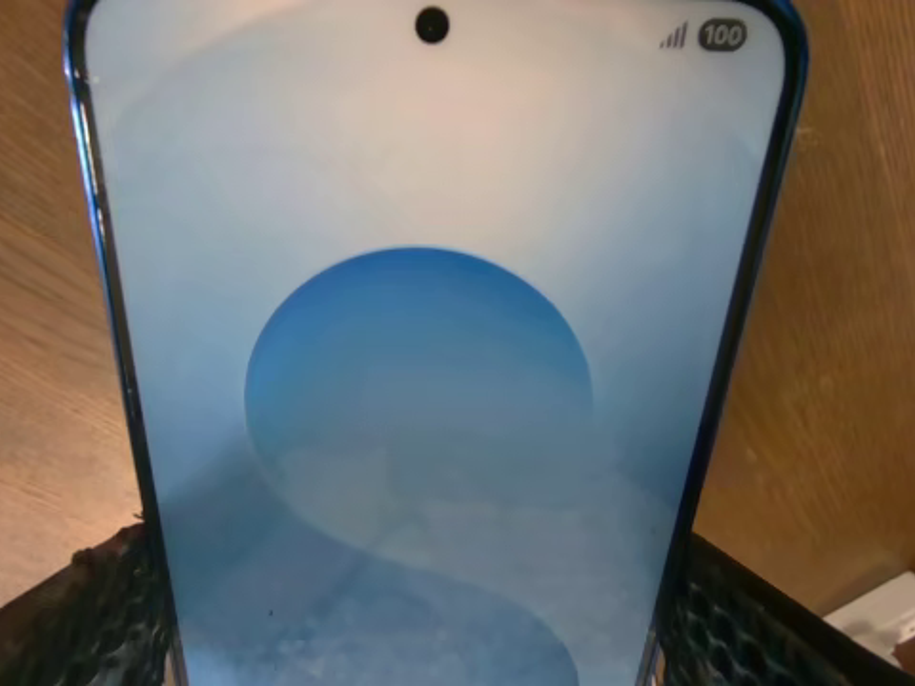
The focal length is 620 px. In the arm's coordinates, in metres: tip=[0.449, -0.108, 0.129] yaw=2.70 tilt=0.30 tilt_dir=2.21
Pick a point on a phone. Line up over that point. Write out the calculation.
Phone: at (433, 193)
Where the gripper would land: (422, 562)
Error right in the picture ≈ 0.002 m
Error up in the picture ≈ 0.057 m
Picture right, in the arm's axes = (cos(yaw), sin(yaw)) = (cos(2.70), sin(2.70)) = (-0.904, 0.427)
Picture up, in the arm's axes = (-sin(yaw), cos(yaw)) = (-0.427, -0.904)
Move = error right × picture right + error up × picture up = 0.002 × (-0.904, 0.427) + 0.057 × (-0.427, -0.904) = (-0.026, -0.051) m
Target = tip + move = (0.449, -0.108) + (-0.026, -0.051) = (0.423, -0.159) m
Distance to move = √((-0.026)² + (-0.051)²) = 0.057 m
Lined up already (within 0.02 m)? 0.057 ≥ 0.02, so no
